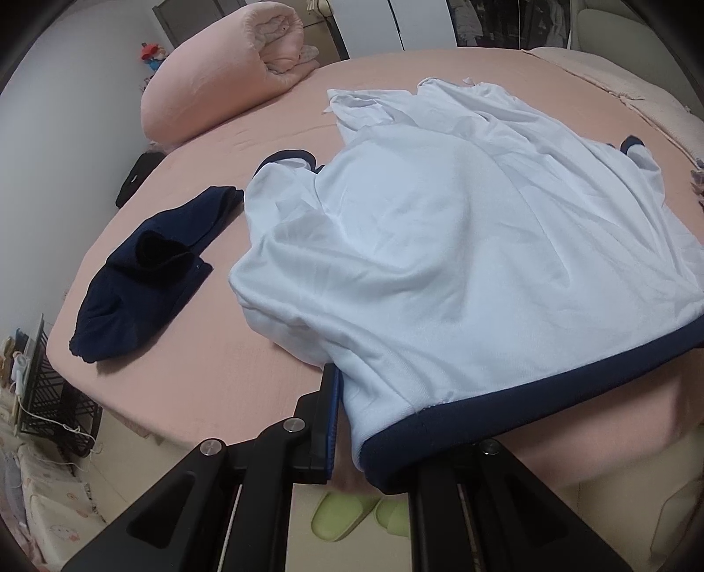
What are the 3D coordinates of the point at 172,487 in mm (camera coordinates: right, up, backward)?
(-51, -54, -51)

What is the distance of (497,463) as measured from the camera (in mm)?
60

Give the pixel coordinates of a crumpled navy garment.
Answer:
(145, 277)

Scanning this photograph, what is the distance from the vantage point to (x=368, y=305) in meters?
0.124

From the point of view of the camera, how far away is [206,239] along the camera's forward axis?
0.268 m

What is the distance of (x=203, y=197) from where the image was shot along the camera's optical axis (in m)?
0.259

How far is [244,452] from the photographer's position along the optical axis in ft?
0.245

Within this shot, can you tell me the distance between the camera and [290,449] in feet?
0.247

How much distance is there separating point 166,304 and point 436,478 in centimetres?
25.5

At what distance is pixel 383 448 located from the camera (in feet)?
0.232

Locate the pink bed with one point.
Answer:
[273, 137]

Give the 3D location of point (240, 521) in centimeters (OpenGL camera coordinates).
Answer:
(-2.5, -5.0, -4.2)

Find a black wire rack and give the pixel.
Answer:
(49,396)

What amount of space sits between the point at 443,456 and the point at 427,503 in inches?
0.77

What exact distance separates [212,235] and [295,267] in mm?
195

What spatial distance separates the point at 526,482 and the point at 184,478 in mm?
97

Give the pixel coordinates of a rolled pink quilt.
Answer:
(229, 71)

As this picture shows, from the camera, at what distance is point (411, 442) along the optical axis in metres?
0.069

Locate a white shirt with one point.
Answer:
(462, 247)
